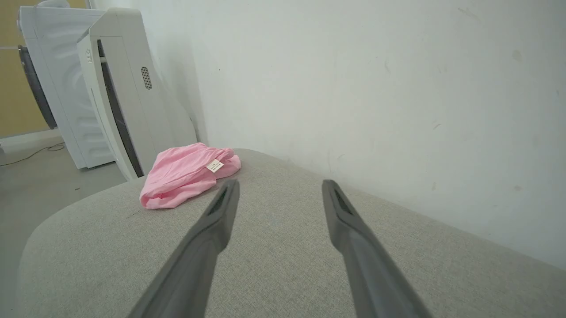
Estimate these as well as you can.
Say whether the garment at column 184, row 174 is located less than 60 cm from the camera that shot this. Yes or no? yes
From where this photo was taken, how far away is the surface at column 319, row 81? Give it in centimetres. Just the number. 57.0
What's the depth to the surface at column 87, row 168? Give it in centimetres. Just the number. 150.0
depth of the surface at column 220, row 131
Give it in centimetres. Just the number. 102.7
